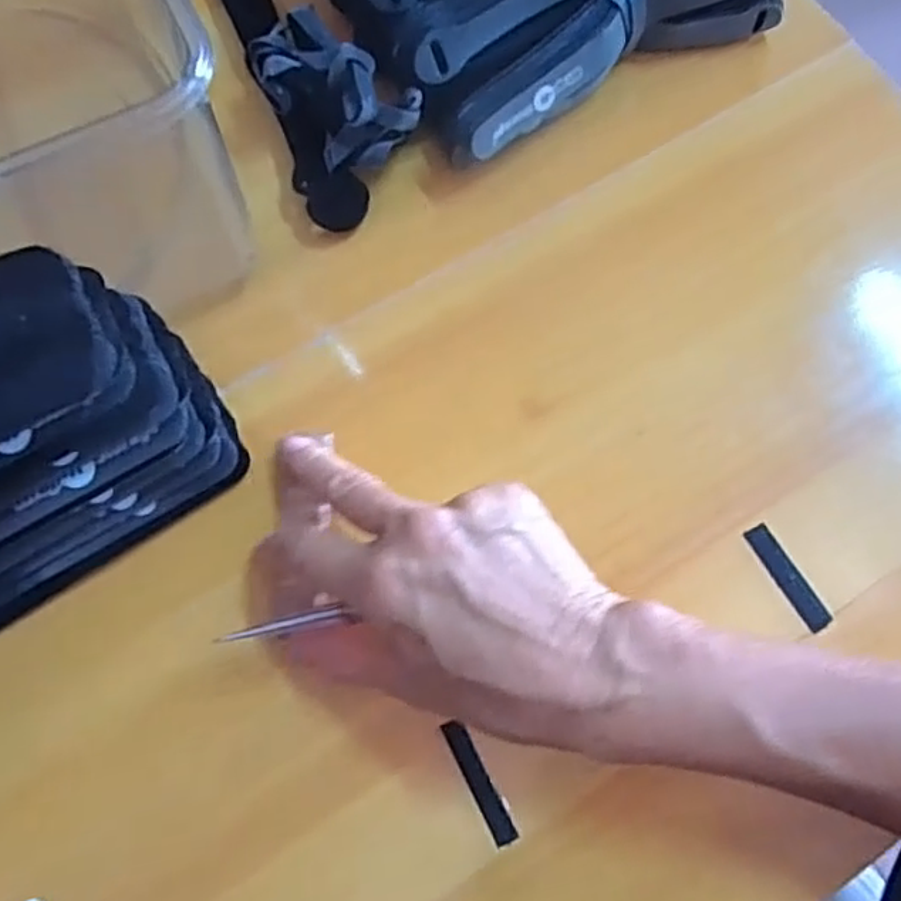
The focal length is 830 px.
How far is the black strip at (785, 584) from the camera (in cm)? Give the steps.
Endpoints: (751, 527), (824, 628)
True span: about 5.1 cm
Span in the image = sqrt((824 - 751)^2 + (628 - 527)^2) = 125 px
Distance from the camera = focal length * true span / span in the image = 830 * 5.1 / 125 = 33.9 cm
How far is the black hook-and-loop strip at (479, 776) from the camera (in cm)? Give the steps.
Endpoints: (450, 720), (511, 845)
True span: about 5.2 cm
Span in the image = sqrt((511 - 450)^2 + (845 - 720)^2) = 139 px
Distance from the camera = focal length * true span / span in the image = 830 * 5.2 / 139 = 31.1 cm
